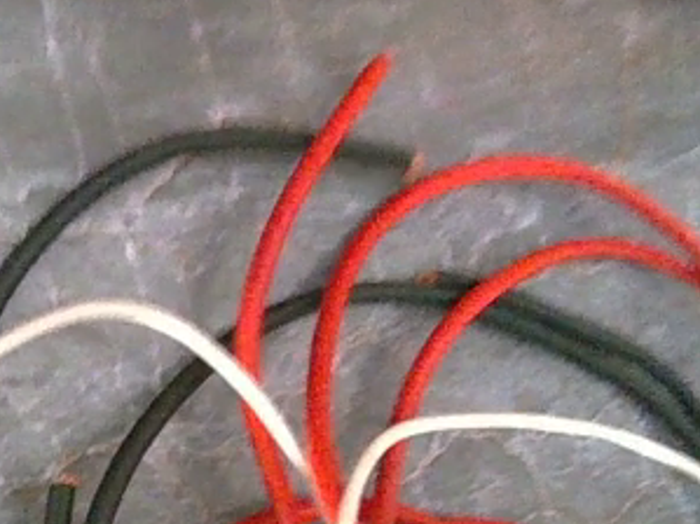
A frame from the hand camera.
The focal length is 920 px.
Estimate the camera's range to the point at (640, 8). (Unit: centimetres) Leave out the unit.
Answer:
18.2
From this vantage point, how far off is the point at (29, 22)? (Unit: centimetres) Leave out the unit.
Answer:
11.9
depth check: the point at (251, 242) beyond the point at (577, 15)? Answer yes or no.
Answer:
no
Determine whether the point at (389, 90) is positioned at a distance of less than 30 cm from the camera. Answer yes or no.
Answer:
yes
For my depth test, please say which of the point at (129, 256) and the point at (694, 270) is the farther object.
Answer:
point at (694, 270)
Any idea how far the point at (129, 256) is from the point at (640, 8)? (Unit: centimetres) Leave out the unit.
Answer:
11.0
